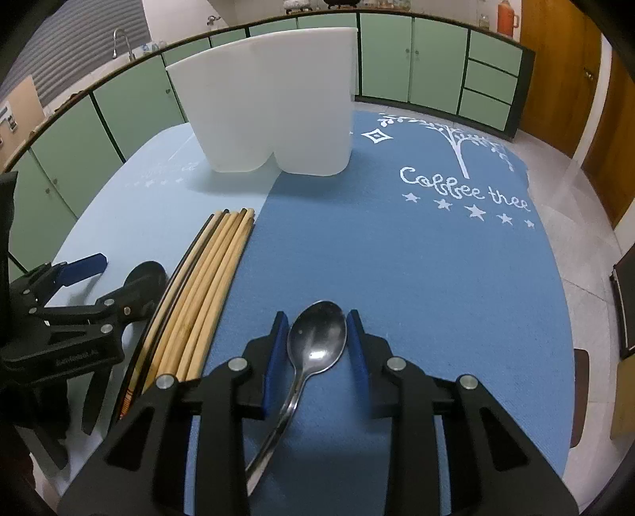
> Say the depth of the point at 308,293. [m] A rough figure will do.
I'd say 0.14m.
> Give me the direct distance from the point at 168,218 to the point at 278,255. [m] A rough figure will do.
Looks like 0.12m.
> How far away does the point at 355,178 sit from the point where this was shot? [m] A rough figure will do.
Around 0.19m.
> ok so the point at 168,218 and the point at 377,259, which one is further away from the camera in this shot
Farther: the point at 168,218
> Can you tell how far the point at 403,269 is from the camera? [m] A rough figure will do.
0.14m or so.
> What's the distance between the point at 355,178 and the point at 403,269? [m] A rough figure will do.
I'd say 0.09m.
